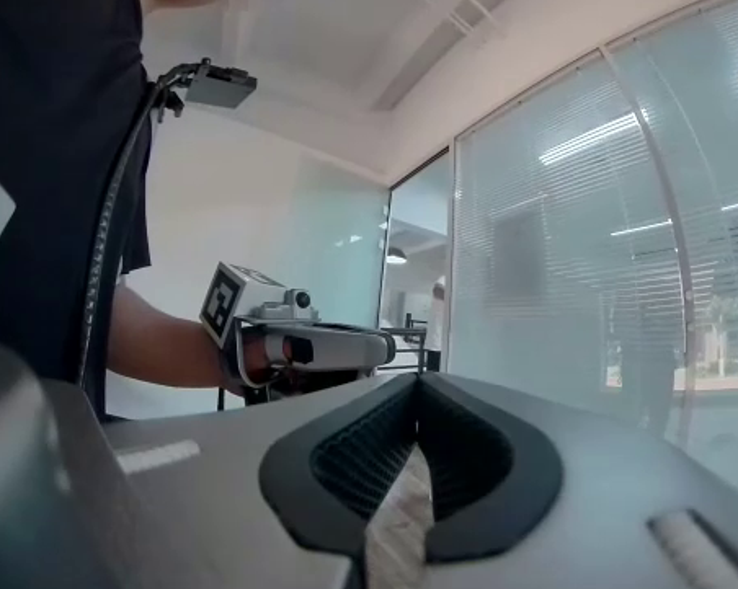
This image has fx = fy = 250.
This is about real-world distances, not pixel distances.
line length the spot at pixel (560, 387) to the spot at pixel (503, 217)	0.75 metres
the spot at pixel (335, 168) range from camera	1.88 metres
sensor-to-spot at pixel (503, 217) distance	0.96 metres
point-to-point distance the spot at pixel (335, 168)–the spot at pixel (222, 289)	1.94 metres
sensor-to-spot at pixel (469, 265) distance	1.13 metres
